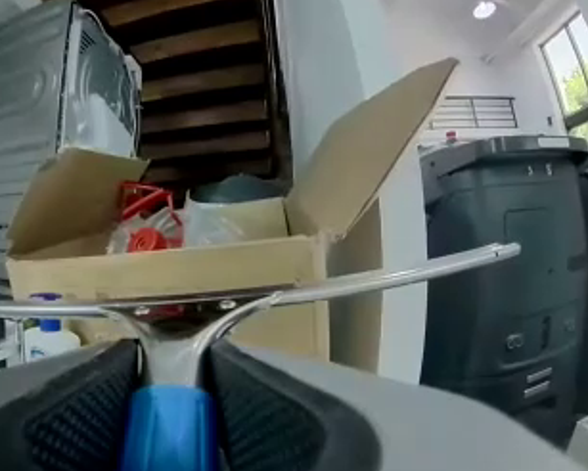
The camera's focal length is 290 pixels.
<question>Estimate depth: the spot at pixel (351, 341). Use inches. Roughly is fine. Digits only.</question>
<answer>31</answer>
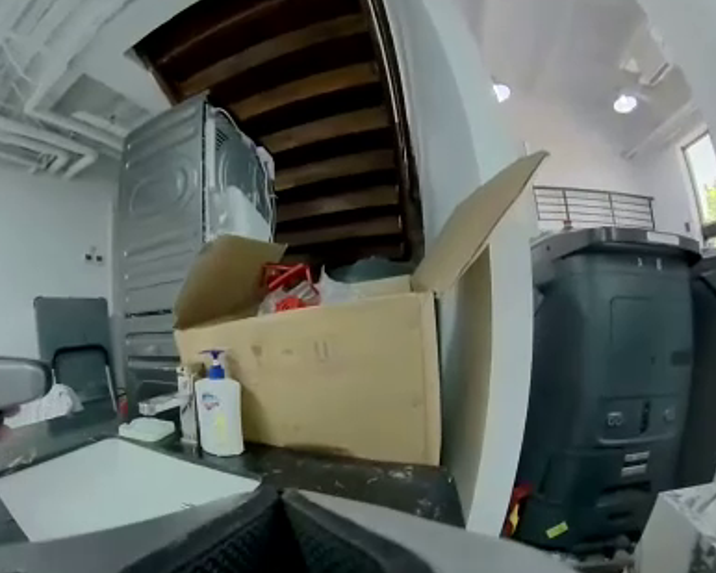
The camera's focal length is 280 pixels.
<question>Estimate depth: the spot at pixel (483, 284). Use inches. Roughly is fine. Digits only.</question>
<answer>27</answer>
